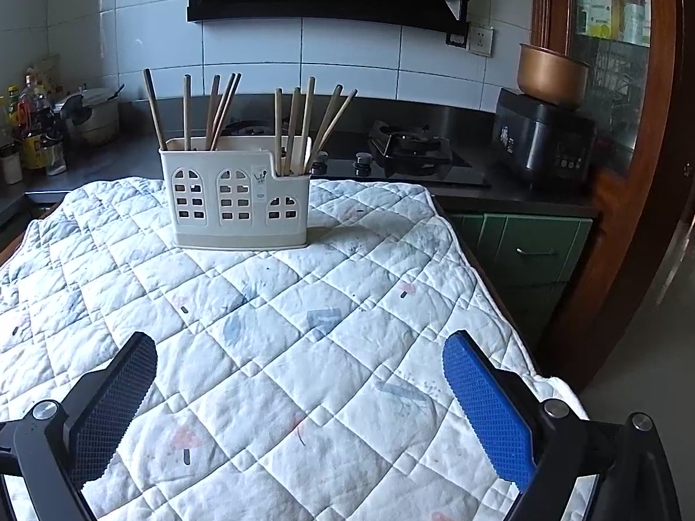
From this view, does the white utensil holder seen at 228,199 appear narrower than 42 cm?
Yes.

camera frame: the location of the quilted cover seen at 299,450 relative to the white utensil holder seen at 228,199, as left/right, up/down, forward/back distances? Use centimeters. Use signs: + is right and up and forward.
[+9.2, -21.8, -21.5]

